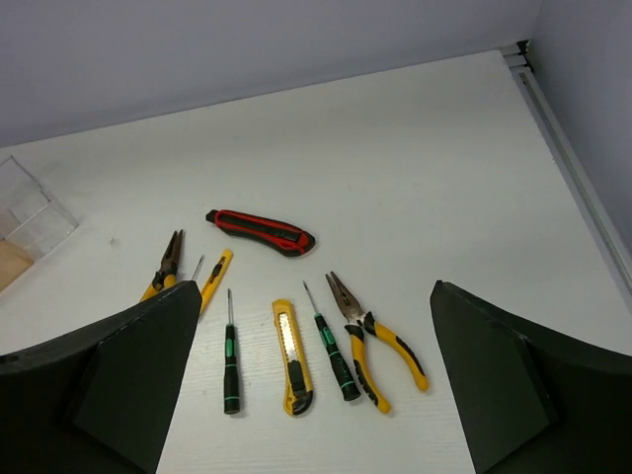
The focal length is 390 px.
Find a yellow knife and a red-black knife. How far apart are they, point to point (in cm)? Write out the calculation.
Yellow knife: pixel (292, 357), depth ≈ 42.1 cm
Red-black knife: pixel (262, 230), depth ≈ 49.8 cm
Gap in the image plane ≈ 14.5 cm
Depth gap = 49.8 - 42.1 = 7.7 cm
Straight-line distance = √(gap in the image plane² + depth gap²) = √(14.5² + 7.7²) = 16.4 cm
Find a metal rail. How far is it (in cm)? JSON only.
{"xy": [568, 149], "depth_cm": 50.0}
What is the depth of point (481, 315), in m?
0.10
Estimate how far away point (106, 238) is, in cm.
56.7
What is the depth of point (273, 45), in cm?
60.8
